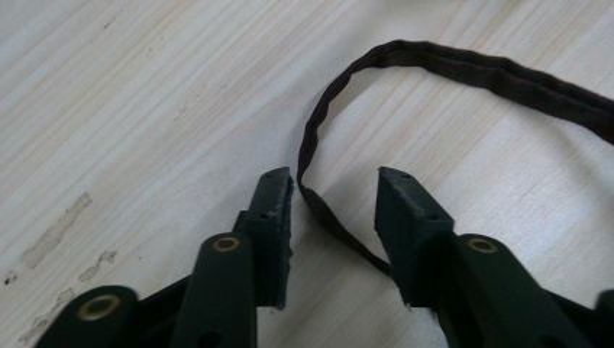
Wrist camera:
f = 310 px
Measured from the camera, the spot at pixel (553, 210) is 11.2 cm away.
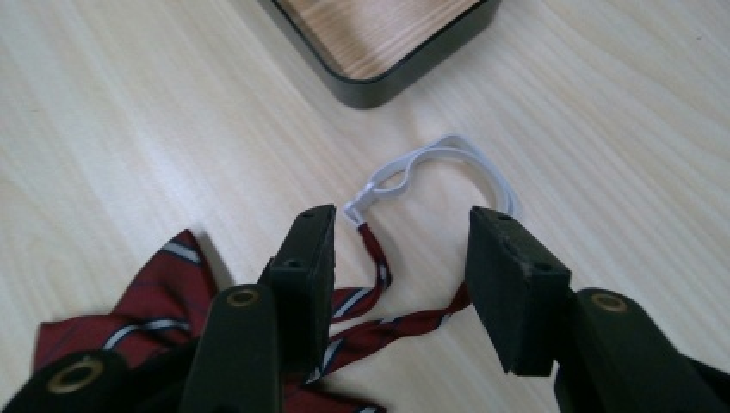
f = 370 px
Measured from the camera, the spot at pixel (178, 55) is 19.0 cm away.
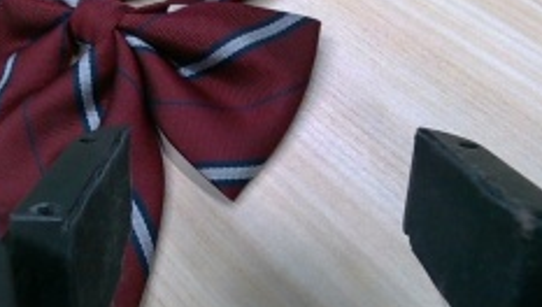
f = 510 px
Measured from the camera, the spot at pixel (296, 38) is 14.4 cm away.
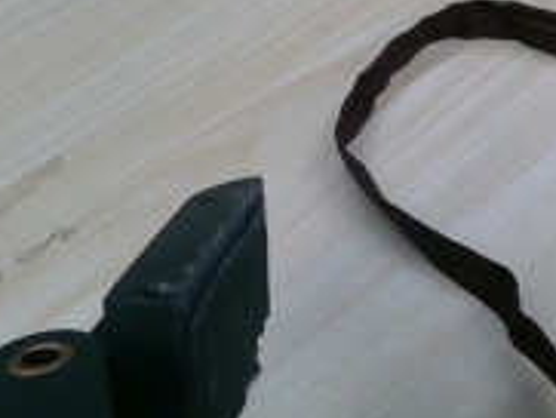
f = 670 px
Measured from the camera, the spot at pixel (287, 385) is 16.5 cm away.
